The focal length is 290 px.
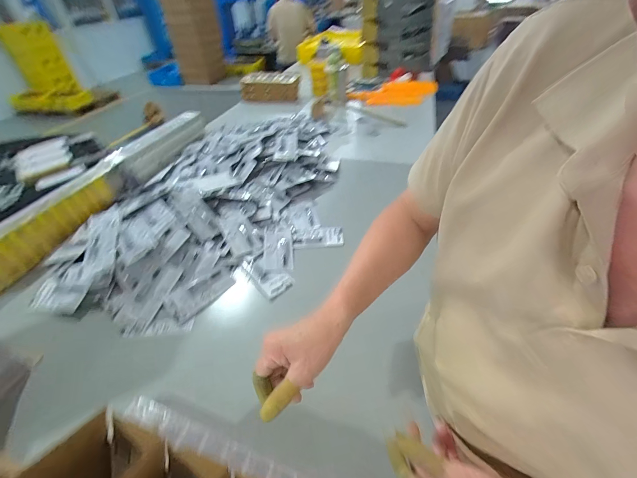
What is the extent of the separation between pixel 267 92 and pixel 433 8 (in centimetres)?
116.5

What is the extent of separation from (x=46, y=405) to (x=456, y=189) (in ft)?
2.560

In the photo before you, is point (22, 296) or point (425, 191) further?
point (22, 296)

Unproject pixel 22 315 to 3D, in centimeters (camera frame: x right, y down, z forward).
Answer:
(-68.6, 17.8, 66.1)

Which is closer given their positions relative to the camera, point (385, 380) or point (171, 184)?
point (385, 380)

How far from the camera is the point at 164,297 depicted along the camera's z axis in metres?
0.660

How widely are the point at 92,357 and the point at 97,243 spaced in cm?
28.4

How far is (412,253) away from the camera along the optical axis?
16.22 inches

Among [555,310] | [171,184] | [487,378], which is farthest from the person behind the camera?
[171,184]

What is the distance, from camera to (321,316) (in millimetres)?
347

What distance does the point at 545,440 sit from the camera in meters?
0.239

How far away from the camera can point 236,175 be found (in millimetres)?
944

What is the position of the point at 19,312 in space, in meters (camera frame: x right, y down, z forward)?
(-0.699, 0.173, 0.669)

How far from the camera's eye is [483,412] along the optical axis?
0.991 ft

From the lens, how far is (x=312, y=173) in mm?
1002

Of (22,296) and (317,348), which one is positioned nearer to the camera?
(317,348)

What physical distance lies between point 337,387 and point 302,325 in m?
0.289

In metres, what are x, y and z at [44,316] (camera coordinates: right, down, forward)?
(-0.629, 0.178, 0.655)

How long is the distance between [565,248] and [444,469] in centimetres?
24.2

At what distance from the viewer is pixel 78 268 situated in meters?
0.719

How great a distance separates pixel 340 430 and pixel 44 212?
932mm

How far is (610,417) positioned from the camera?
0.181 m

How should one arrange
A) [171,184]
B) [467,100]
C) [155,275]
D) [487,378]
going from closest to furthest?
[467,100]
[487,378]
[155,275]
[171,184]
